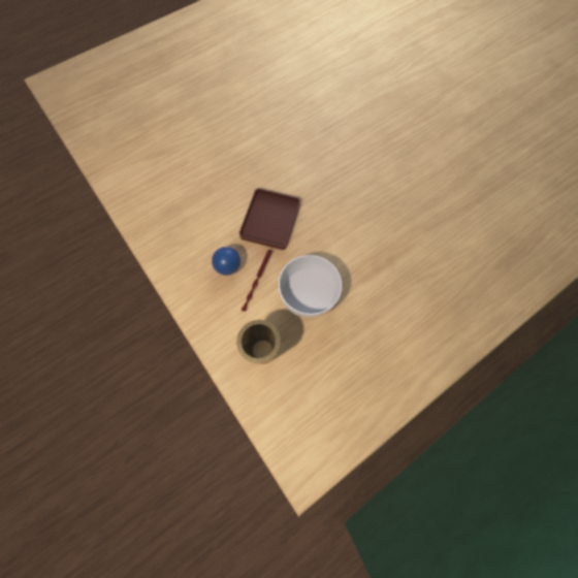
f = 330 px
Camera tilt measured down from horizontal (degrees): 70°
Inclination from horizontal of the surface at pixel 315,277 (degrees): 1°
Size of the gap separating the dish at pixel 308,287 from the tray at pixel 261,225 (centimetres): 3.4 centimetres
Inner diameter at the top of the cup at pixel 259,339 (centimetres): 3.7 centimetres
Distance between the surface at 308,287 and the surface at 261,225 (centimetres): 11.4 centimetres
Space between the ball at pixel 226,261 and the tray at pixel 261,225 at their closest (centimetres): 2.6 centimetres
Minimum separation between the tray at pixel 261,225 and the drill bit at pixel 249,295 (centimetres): 0.6 centimetres
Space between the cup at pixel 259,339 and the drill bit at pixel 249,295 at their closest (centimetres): 3.8 centimetres
